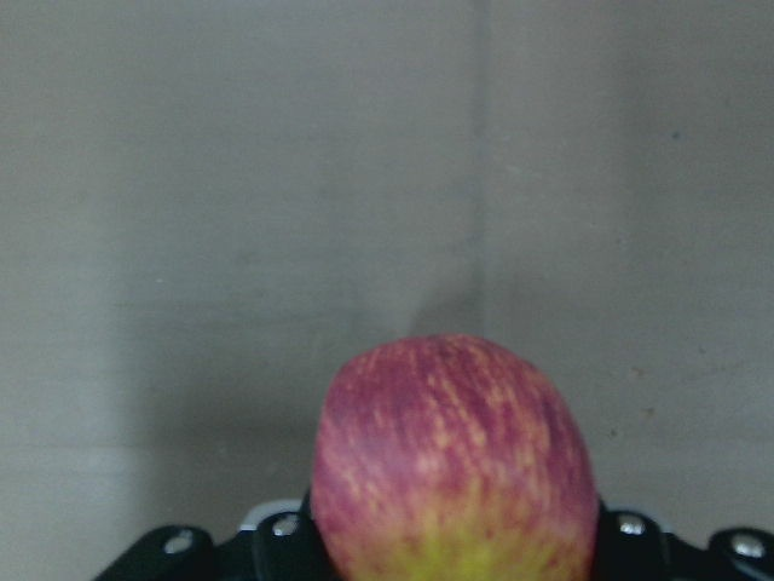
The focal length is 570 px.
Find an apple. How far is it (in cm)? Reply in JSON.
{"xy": [452, 471], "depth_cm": 10.4}
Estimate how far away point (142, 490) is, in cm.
19.2
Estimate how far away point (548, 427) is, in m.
0.114
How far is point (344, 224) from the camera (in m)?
0.179
